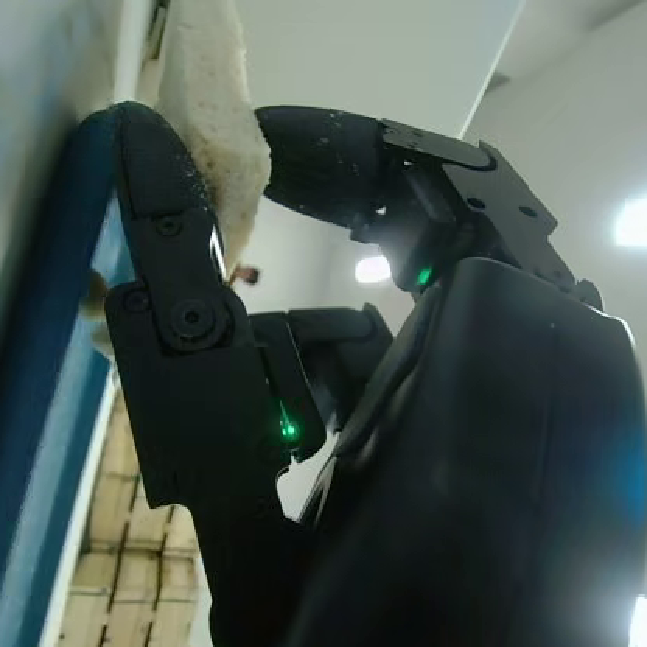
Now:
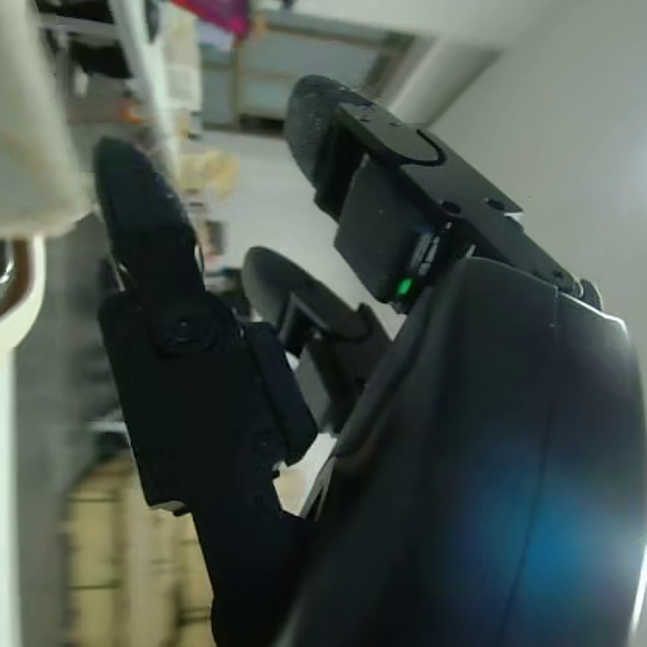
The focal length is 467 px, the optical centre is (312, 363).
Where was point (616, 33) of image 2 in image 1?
[608, 102]
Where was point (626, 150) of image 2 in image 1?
[590, 205]
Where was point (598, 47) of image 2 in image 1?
[589, 110]
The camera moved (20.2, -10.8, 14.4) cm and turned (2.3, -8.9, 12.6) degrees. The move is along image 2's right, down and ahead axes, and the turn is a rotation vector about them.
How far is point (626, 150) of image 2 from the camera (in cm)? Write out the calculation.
Match in image 1: (590, 205)
Lens distortion: small
Without the rotation = (590, 205) rotated by (-2.3, 8.9, -12.6) degrees = (647, 140)
Shift in x = 647 − 626 = 21 px
Pixels from centre = 647 − 312 = 335 px
Depth = (focal length × move right − pixels from centre × move ahead) ÷ shift = (467 × 20.2 − 335 × 14.4) ÷ 21 = (9433.4 − 4824) ÷ 21 = 4609.4 ÷ 21 = 219.5 cm
